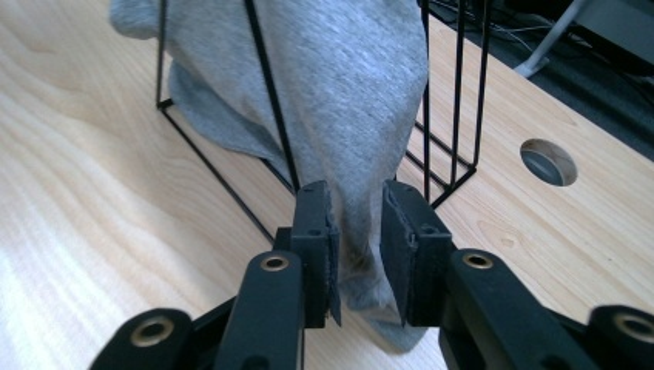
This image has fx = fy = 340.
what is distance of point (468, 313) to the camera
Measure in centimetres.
I'd estimate 6.0 centimetres.

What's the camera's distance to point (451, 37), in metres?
About 0.364 metres.

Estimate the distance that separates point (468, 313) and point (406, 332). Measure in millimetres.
Around 141 millimetres, point to point.

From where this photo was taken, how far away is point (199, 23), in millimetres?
Somewhere near 173 millimetres.

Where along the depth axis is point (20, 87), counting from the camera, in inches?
Maybe 9.7 inches.

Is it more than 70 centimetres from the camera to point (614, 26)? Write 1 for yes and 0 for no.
1

